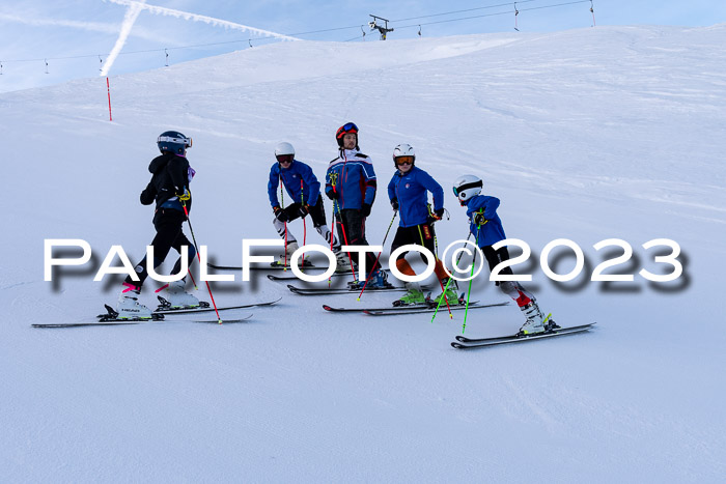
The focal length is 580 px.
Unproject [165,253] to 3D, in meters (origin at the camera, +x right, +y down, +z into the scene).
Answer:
(-1.73, 0.10, 5.07)

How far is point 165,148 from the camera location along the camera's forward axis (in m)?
5.05

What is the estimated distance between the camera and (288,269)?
749 centimetres

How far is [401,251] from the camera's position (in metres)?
5.96

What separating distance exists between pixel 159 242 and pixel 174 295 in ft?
2.25

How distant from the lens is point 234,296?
6.04 m

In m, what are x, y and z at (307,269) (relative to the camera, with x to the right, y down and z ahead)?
(-0.74, 0.37, 7.69)

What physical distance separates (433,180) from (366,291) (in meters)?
1.58

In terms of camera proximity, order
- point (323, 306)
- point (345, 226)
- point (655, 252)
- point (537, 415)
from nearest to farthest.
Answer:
1. point (537, 415)
2. point (323, 306)
3. point (345, 226)
4. point (655, 252)

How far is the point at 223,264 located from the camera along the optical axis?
739 centimetres

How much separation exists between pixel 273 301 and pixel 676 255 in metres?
5.63

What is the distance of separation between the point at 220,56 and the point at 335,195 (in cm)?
3130

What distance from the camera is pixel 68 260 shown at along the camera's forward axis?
20.7 ft

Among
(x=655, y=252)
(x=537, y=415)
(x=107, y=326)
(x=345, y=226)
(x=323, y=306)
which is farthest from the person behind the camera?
(x=655, y=252)

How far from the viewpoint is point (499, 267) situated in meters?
4.93

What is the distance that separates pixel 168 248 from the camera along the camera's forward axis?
511 cm

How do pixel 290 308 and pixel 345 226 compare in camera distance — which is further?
pixel 345 226

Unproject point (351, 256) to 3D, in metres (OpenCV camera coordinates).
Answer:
(-0.14, 0.17, 6.86)

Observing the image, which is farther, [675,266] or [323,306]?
[675,266]

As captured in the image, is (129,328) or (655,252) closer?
(129,328)

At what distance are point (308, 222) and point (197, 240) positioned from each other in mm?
2396

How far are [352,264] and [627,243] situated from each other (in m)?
4.32

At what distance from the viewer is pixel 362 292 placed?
6.45 metres
